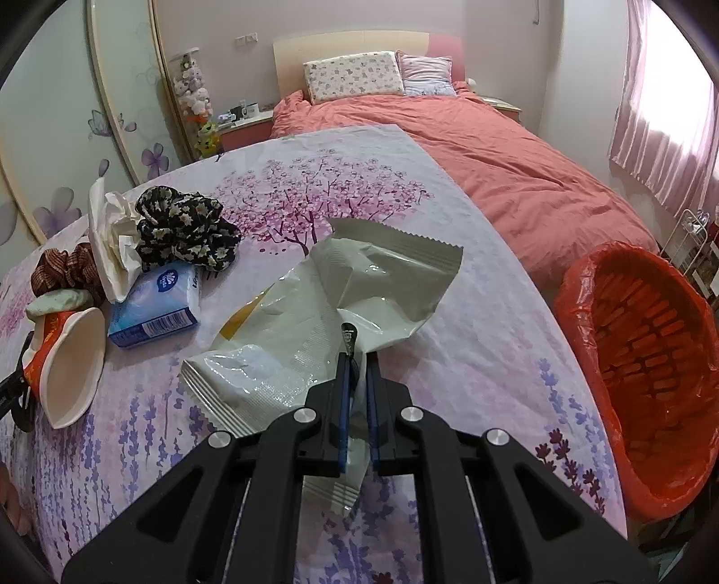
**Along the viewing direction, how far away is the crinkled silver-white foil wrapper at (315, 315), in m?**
0.14 m.

